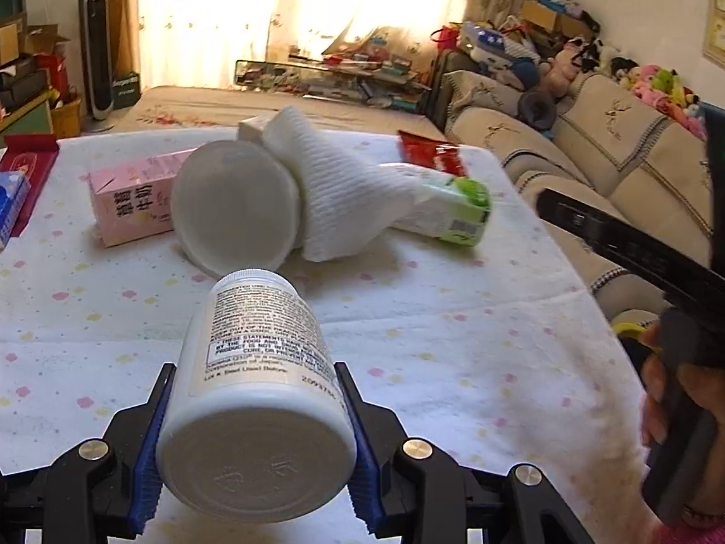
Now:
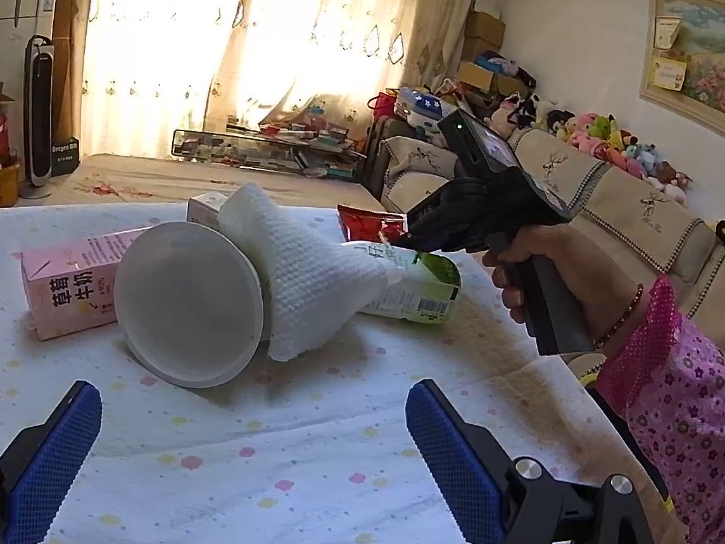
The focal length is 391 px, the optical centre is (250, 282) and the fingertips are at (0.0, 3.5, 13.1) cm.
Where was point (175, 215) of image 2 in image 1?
[226, 136]
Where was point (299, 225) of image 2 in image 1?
[335, 143]
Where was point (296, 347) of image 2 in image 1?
[326, 250]
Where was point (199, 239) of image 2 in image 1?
[245, 156]
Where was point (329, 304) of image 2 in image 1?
[358, 214]
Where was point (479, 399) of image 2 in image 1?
[501, 319]
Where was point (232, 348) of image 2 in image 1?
[271, 249]
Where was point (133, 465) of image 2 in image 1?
[180, 347]
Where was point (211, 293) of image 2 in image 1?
[255, 200]
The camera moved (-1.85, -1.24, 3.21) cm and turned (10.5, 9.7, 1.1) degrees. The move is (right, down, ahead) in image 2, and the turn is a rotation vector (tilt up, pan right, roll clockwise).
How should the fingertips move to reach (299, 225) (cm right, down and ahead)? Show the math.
In image 1: (335, 143)
Lens distortion: too large to triangulate
Depth by eye: about 23.2 cm
Right of the camera = (x - centre x) * depth / focal length = (299 - 250) * 23.2 / 391 = 2.9 cm
Down from the camera = (y - centre y) * depth / focal length = (225 - 282) * 23.2 / 391 = -3.4 cm
Offset = (right, down, depth) - fingertips = (2.9, -3.4, 23.2) - (0.0, 3.5, 13.1) = (2.9, -6.9, 10.1) cm
If I closed now, would that point be between the fingertips? no
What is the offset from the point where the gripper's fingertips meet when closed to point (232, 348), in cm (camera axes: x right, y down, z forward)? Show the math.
In image 1: (271, 249)
Lens distortion: small
With the camera's turn undone = (271, 249) rotated by (-10.5, -9.7, -1.1) degrees = (204, 321)
Parallax in x = 204 - 232 = -28 px
Pixels from centre = 204 - 250 = -46 px
Depth = (focal length * move right - pixels from centre * move ahead) / parallax = (391 * (-1.85) - (-46) * 3.21) / (-28) = (-723.35 - (-147.66)) / (-28) = -575.69 / (-28) = 20.6 cm
Right of the camera = (x - centre x) * depth / focal length = (232 - 250) * 20.6 / 391 = -0.9 cm
Down from the camera = (y - centre y) * depth / focal length = (348 - 282) * 20.6 / 391 = 3.5 cm
Offset = (right, down, depth) - fingertips = (-0.9, 3.5, 20.6) - (0.0, 3.5, 13.1) = (-0.9, 0.0, 7.5) cm
If I closed now, would that point be between the fingertips? no
